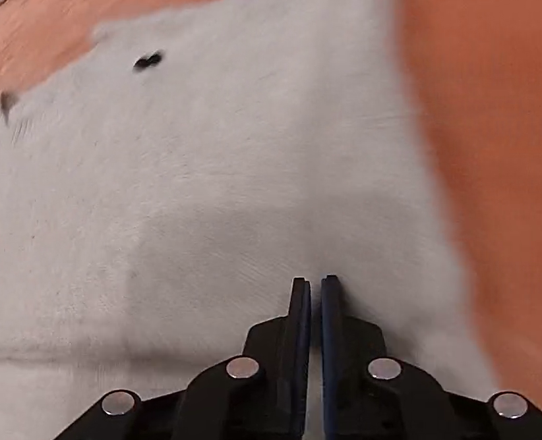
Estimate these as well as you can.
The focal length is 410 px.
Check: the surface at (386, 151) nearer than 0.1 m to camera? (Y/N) N.
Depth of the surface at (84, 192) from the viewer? 17.4 cm.
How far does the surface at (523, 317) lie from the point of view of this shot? 9.0 cm.
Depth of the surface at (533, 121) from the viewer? 11.3 cm.
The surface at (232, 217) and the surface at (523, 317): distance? 9.5 cm.
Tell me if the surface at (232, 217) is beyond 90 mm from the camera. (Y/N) Y.
